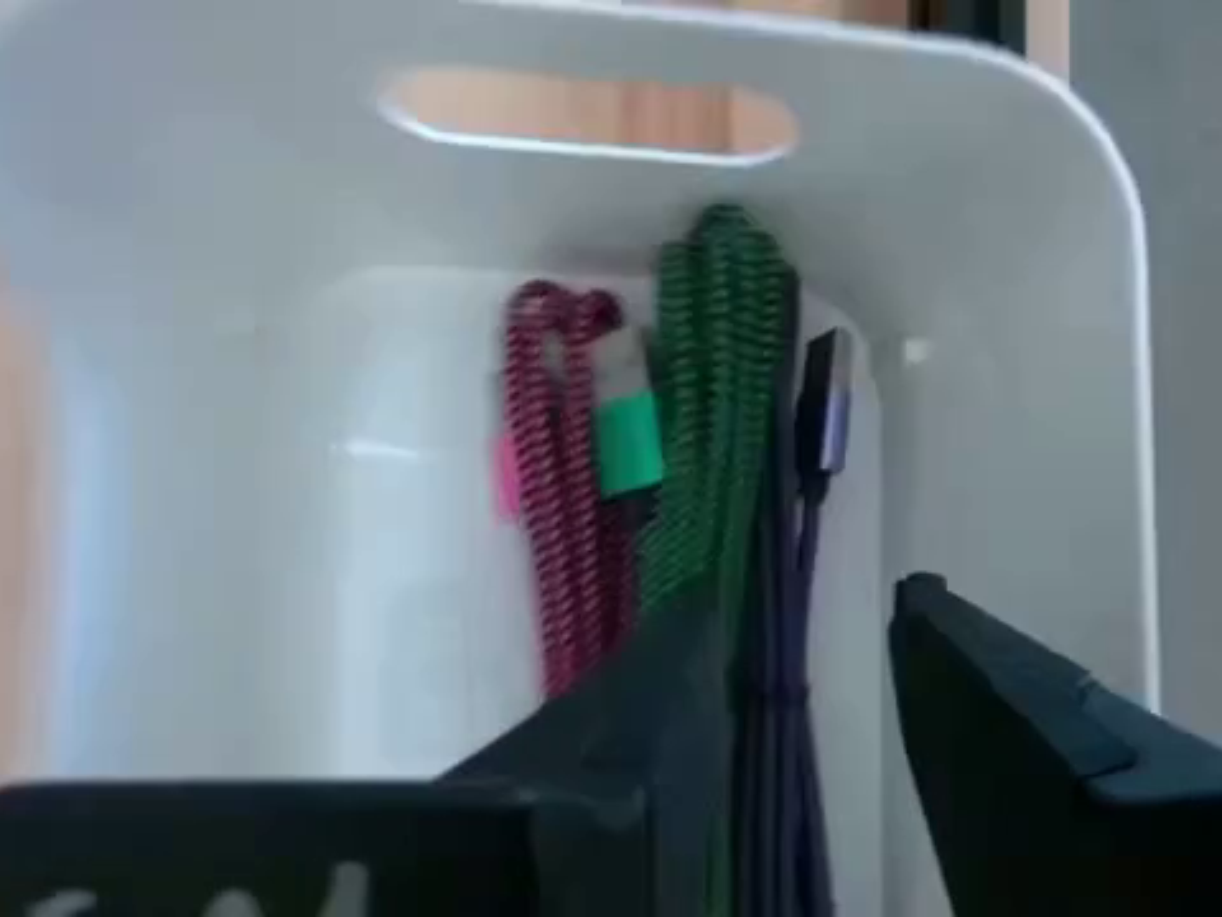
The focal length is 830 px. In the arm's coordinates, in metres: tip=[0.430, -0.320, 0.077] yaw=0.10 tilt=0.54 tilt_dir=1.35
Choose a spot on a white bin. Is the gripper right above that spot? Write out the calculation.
White bin: at (355, 561)
Spot straight below the gripper: (741, 599)
Gap right in the picture ≈ -0.076 m
Gap up in the picture ≈ 0.007 m
Picture right, in the arm's axes = (cos(yaw), sin(yaw)) = (cos(0.10), sin(0.10)) = (0.995, 0.100)
Picture up, in the arm's axes = (-sin(yaw), cos(yaw)) = (-0.100, 0.995)
Move = gap right · picture right + gap up · picture up = -0.076 · (0.995, 0.100) + 0.007 · (-0.100, 0.995) = (-0.076, -0.001) m
New position = tip + move = (0.430, -0.320) + (-0.076, -0.001) = (0.354, -0.321) m
Distance to move = √((-0.076)² + (-0.001)²) = 0.076 m
Lined up (within 0.02 m)? 0.076 ≥ 0.02, so no
